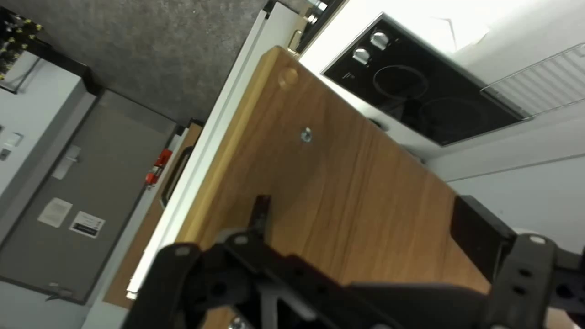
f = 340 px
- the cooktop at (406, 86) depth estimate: 96.9 cm
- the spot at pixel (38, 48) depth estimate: 293.0 cm
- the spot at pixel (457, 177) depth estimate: 113.3 cm
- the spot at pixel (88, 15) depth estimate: 237.1 cm
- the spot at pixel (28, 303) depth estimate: 319.6 cm
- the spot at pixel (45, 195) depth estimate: 326.7 cm
